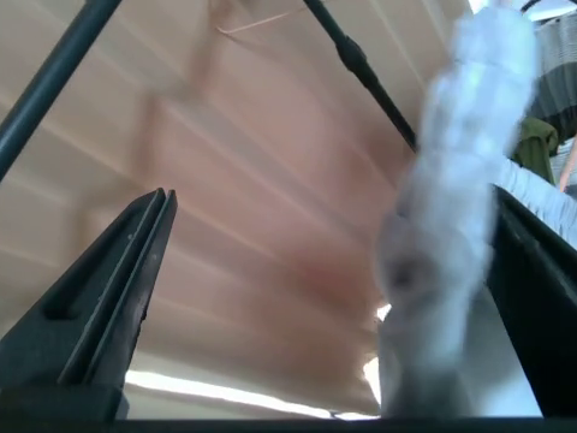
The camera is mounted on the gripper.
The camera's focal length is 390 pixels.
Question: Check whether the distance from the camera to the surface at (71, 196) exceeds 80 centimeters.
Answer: No.

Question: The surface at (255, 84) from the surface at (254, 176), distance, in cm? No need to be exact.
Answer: 18 centimeters.

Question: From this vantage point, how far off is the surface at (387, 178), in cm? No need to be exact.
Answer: 109 centimeters.

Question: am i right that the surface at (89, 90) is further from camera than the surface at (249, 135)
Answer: No.

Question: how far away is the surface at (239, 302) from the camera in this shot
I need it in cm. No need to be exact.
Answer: 76 centimeters.

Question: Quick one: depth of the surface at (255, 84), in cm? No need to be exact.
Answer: 75 centimeters.

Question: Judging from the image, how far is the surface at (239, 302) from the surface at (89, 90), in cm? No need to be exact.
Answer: 44 centimeters.

